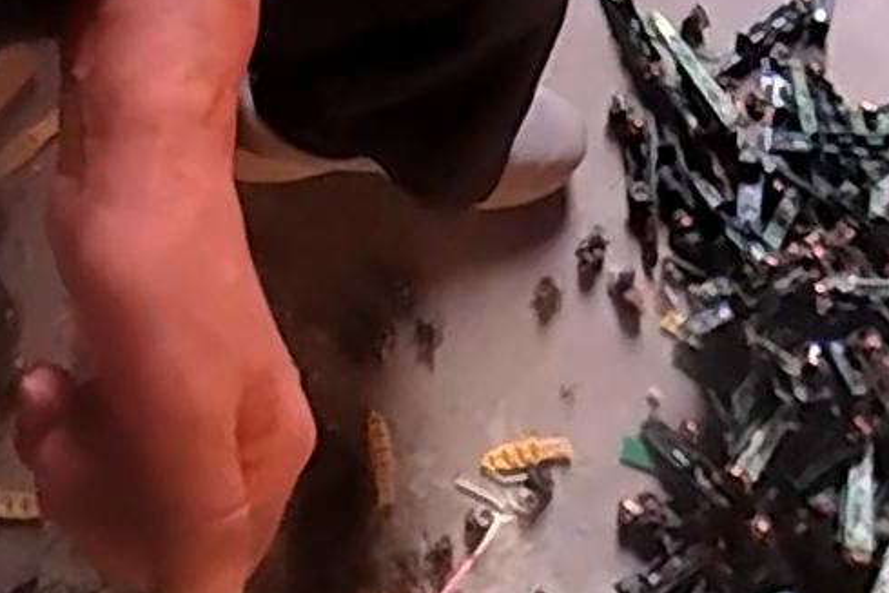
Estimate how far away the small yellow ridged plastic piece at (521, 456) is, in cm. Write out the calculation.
Edge pixels: (480, 465), (571, 443)
Real size ~ 6.4 cm
Size in pixels = sqrt((571 - 480)**2 + (465 - 443)**2) = 94 px
Focal length ~ 1200 px
Depth = focal length * real size / size in pixels = 1200 * 6.4 / 94 = 81.7 cm
